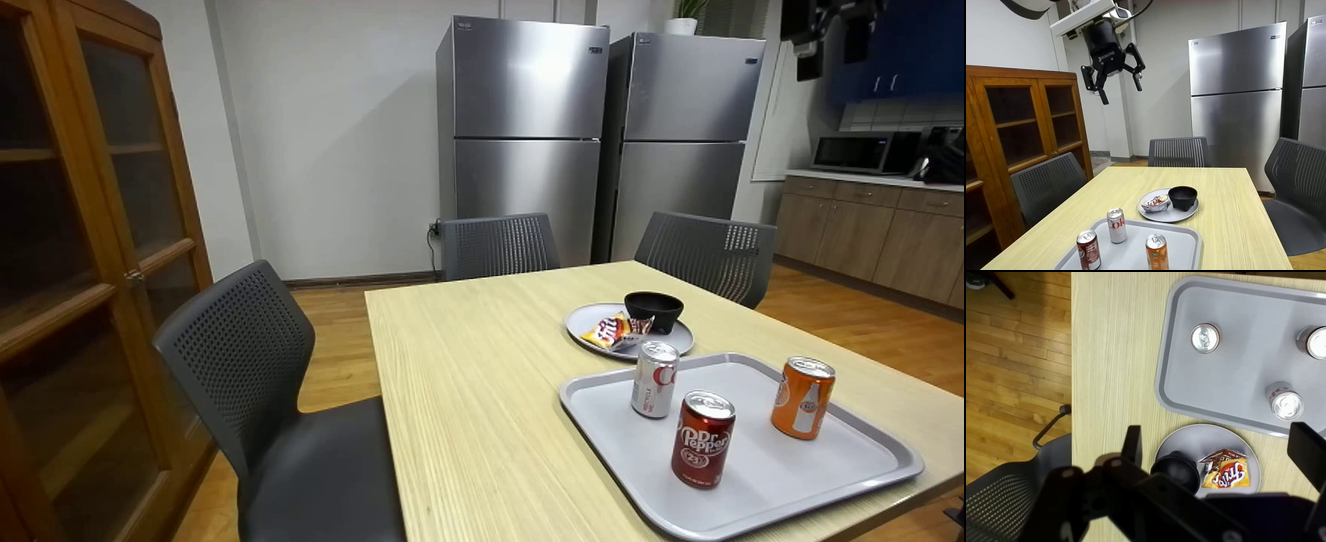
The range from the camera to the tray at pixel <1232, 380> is 607mm.
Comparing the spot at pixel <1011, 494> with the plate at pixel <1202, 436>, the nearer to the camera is the plate at pixel <1202, 436>.
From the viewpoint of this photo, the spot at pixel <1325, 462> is 118mm away.
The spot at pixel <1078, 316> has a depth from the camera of 683mm.
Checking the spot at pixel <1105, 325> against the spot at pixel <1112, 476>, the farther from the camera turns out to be the spot at pixel <1105, 325>.
